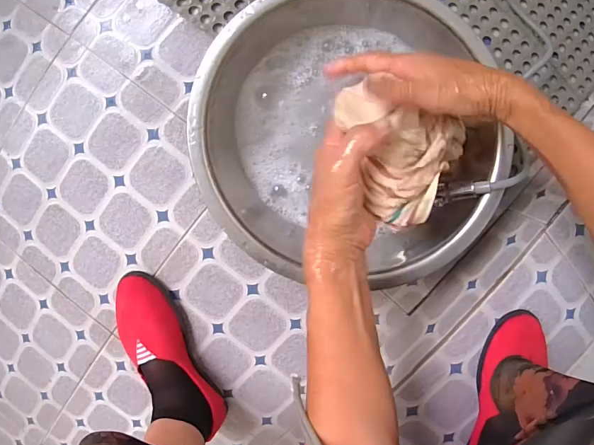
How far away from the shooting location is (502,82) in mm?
308

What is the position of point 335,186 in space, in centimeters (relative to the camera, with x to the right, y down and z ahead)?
(2.8, -2.7, 32.0)

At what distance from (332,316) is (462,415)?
281 millimetres

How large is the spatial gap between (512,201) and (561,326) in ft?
0.575

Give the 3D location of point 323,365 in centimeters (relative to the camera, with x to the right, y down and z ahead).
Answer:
(2.1, 11.0, 32.3)

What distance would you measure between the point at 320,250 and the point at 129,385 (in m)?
0.422

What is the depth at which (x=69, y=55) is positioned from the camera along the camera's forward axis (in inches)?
19.15

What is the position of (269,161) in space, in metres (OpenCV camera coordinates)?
(-0.031, -0.069, 0.491)

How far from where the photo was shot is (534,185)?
51.0 centimetres

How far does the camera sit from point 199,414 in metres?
0.494

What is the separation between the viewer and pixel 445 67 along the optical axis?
0.327 m

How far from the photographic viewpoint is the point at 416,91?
1.040ft

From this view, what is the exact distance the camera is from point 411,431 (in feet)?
1.582

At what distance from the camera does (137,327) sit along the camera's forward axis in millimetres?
510

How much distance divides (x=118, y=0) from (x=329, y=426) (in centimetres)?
54.0

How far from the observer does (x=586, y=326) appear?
46.2cm
